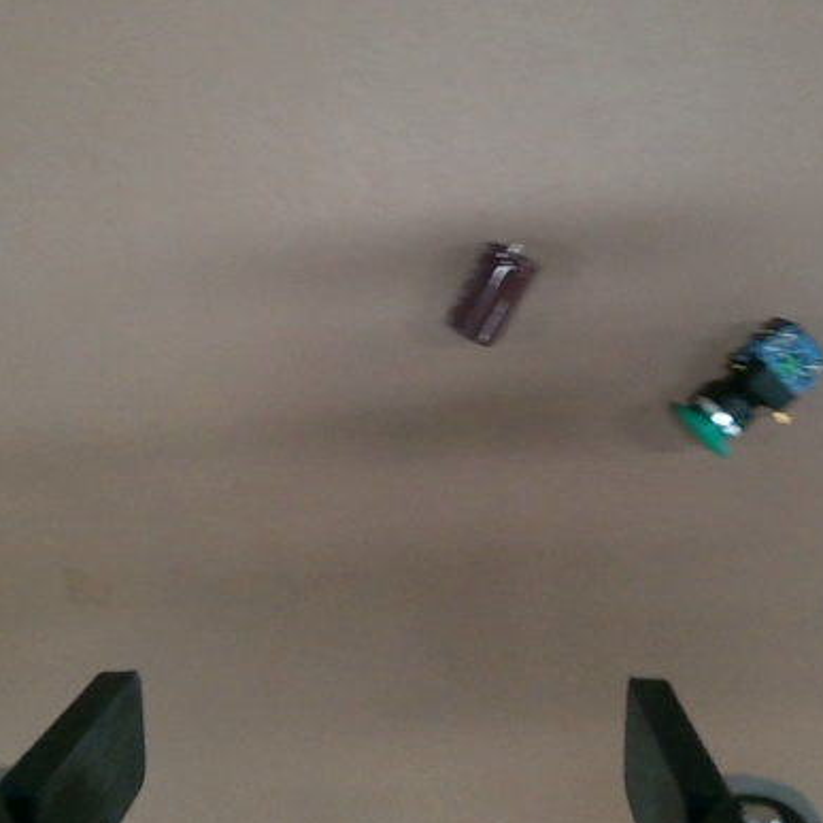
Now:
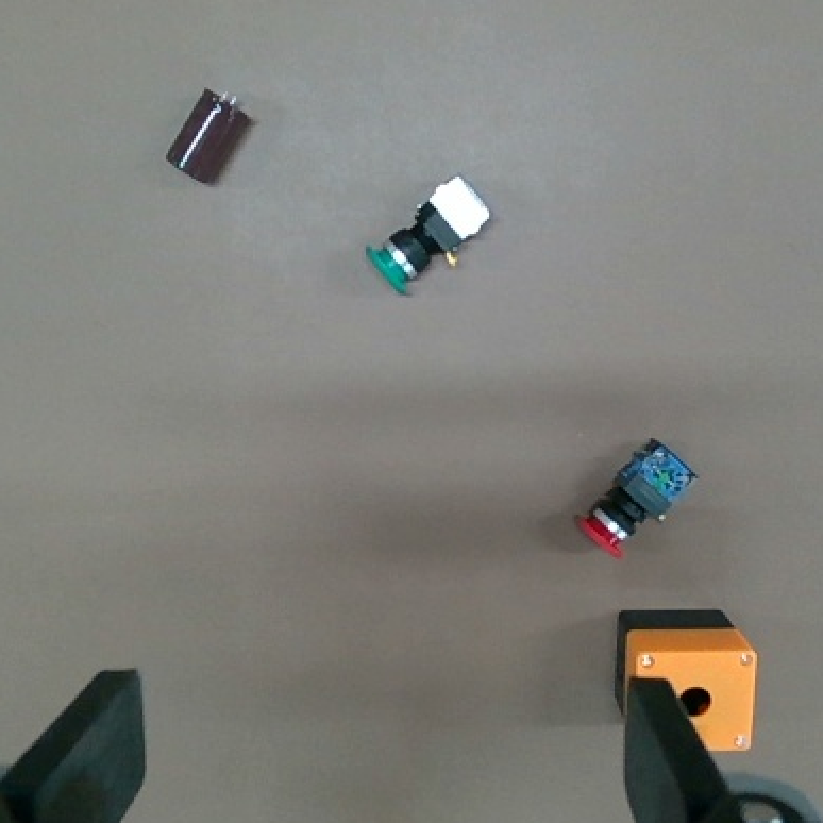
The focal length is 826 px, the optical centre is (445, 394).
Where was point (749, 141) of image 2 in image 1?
out of view
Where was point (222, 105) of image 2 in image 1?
[508, 261]
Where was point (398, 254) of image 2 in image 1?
[721, 415]
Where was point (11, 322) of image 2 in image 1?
[270, 498]
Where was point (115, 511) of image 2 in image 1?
[389, 684]
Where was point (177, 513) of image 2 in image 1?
[456, 684]
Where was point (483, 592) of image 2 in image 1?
[793, 749]
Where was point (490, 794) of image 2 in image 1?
out of view
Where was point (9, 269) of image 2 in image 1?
[265, 443]
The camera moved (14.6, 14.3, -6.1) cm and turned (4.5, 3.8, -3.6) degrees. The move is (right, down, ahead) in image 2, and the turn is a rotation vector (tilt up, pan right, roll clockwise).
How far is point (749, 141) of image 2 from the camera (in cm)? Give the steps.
In image 1: out of view, so can't triangulate
Depth ≈ 52.5 cm
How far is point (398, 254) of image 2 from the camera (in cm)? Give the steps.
In image 1: (721, 415)
Lens distortion: small
Without the rotation = (721, 415) rotated by (-4.5, -3.8, 3.6) degrees = (659, 495)
Shift in x = 659 - 398 = 261 px
Pixels from centre = 659 - 445 = 214 px
Depth = (focal length × move right - pixels from centre × move ahead) / shift = (826 × 14.6 - 214 × (-6.1)) / 261 = (12059.6 - (-1305.4)) / 261 = 13365 / 261 = 51.2 cm
